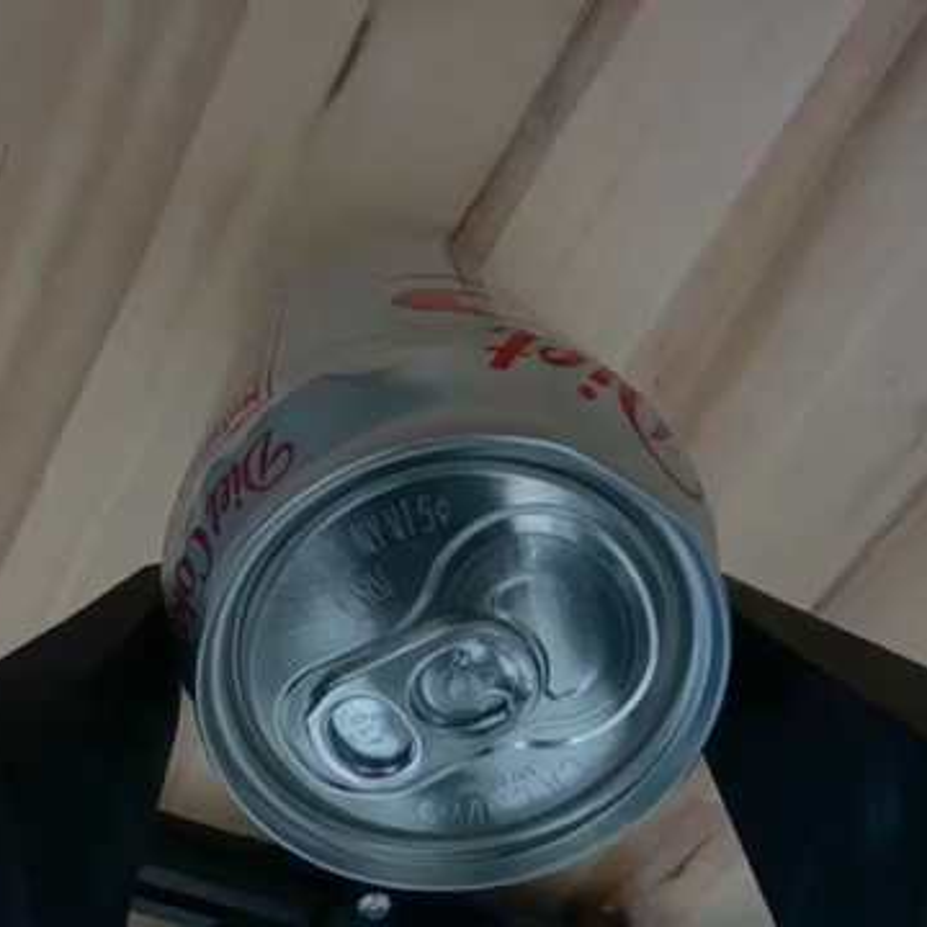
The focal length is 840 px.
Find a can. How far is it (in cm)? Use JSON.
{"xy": [449, 593], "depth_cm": 8.1}
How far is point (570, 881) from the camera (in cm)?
27.0
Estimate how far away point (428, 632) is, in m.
0.081
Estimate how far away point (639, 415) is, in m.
0.089
